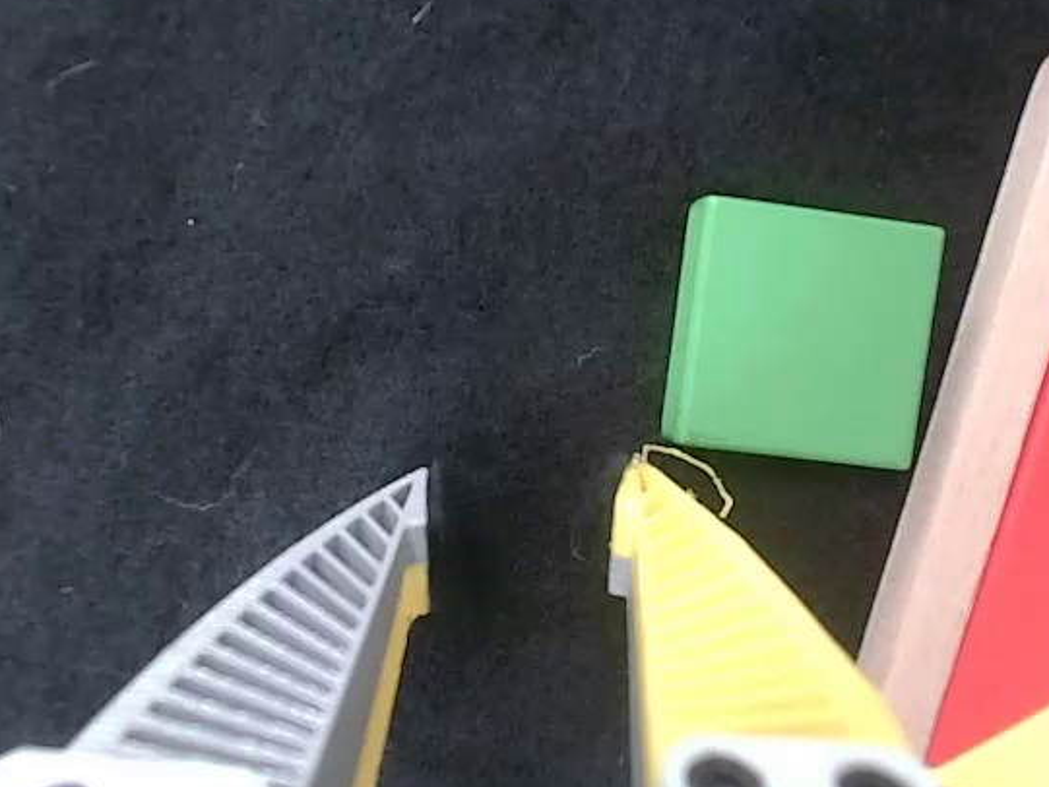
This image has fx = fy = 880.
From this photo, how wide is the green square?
3.5 cm
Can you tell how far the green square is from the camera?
12.2 cm
